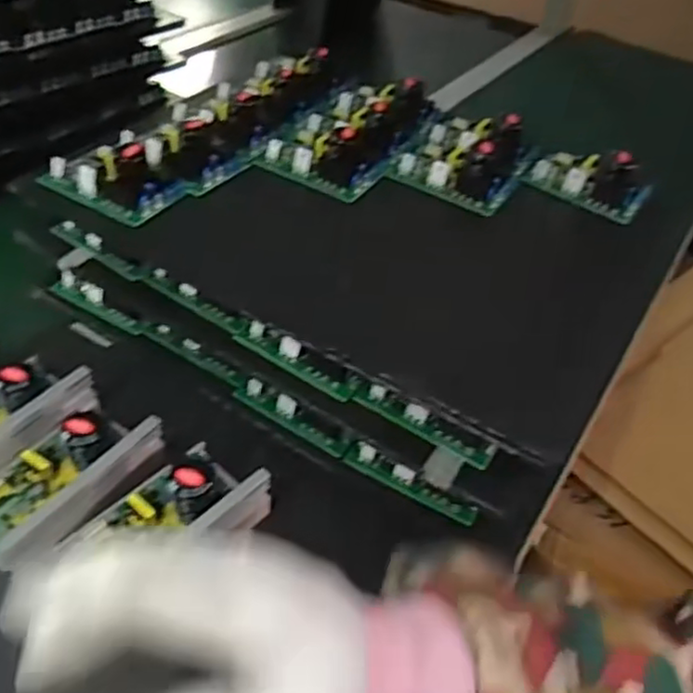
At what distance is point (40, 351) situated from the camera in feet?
1.883

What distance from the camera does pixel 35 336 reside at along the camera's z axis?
0.594 metres

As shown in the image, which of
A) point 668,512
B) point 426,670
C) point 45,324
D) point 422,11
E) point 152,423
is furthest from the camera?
point 422,11

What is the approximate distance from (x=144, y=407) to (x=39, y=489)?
4.31 inches

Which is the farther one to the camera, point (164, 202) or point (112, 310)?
point (112, 310)

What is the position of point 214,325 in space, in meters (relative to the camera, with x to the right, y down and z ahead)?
(-0.109, -0.017, 0.544)

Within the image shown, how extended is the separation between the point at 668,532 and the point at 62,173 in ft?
2.039

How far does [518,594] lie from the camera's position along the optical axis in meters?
0.294

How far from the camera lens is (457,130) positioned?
684 mm

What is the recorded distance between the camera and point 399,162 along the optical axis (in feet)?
2.066

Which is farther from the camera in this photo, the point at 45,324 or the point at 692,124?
the point at 692,124

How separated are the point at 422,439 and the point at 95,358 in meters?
0.296

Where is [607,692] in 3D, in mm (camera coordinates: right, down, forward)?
(108, 144, 273)

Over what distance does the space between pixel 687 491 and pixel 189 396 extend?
577 millimetres

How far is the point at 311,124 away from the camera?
0.653 metres

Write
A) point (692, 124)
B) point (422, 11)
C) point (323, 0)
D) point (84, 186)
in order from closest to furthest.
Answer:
1. point (84, 186)
2. point (692, 124)
3. point (323, 0)
4. point (422, 11)

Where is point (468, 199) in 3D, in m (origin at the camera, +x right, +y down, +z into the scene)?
(0.111, -0.134, 0.599)

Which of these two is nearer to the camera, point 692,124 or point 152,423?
point 152,423

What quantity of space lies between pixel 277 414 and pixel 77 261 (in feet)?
0.732

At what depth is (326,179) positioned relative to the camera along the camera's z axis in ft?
1.963

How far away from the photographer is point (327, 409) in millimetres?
501

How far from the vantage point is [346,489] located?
0.513 meters

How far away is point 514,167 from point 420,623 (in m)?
0.493
